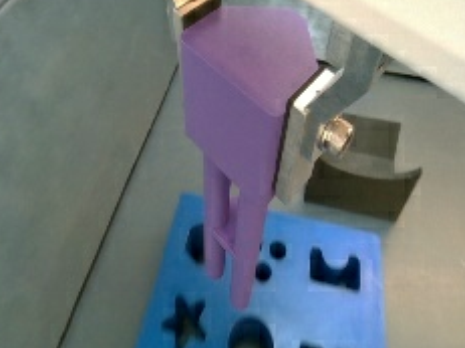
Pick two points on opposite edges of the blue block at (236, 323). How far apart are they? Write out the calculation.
Actual span: about 23.0 cm
Edges: (143, 323), (383, 323)
Span in pixels = 383 - 143 = 240 px
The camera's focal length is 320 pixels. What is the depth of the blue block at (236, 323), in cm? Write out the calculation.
Depth = focal length * actual span / span in pixels = 320 * 23.0 / 240 = 30.7 cm
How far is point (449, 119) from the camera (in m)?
0.480
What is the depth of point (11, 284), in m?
0.319
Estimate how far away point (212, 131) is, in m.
0.158
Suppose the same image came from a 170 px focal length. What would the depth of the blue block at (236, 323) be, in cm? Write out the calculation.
Depth = focal length * actual span / span in pixels = 170 * 23.0 / 240 = 16.3 cm
